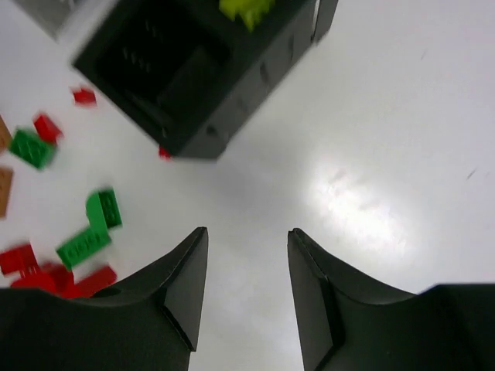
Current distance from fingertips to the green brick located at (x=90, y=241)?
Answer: 292 mm.
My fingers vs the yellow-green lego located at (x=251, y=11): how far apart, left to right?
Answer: Right 4 mm.
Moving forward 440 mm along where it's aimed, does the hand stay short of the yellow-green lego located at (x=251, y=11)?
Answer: No.
